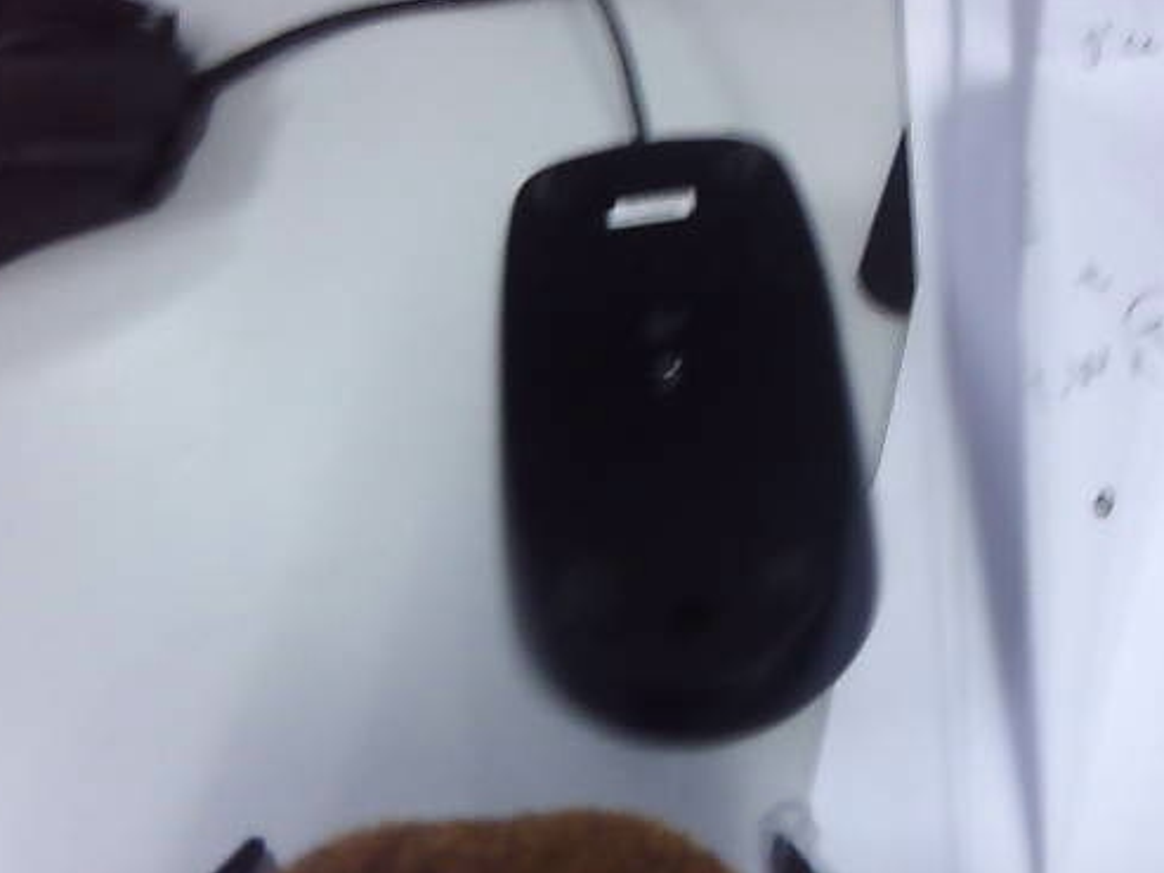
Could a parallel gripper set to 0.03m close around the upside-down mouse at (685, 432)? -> No.
